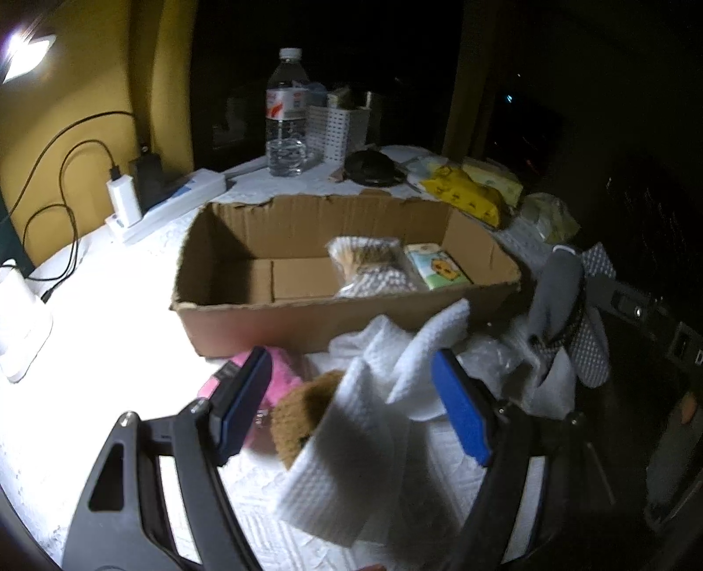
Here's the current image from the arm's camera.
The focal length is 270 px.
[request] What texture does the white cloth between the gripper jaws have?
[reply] It has a bumpy, waffle-like texture.
[request] Could you check which is nearer to the camera, the white waffle cloth located at column 360, row 448 or point column 231, row 181?
[reply] the white waffle cloth located at column 360, row 448
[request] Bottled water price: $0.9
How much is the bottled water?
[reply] $0.9
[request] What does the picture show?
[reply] Gripper jaws reach toward crumpled white cloths and other soft items in front of an open cardboard box on a cluttered white table, with a water bottle and a power strip behind.
[request] need distance the white waffle cloth located at column 360, row 448 to the point located at column 440, row 266
No need to be exact.
[reply] 18 centimeters
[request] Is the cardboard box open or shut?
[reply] The cardboard box is open at the top.
[request] Is the torn corrugated cardboard box located at column 308, row 316 at a shallower depth than the point located at column 440, row 266?
[reply] yes
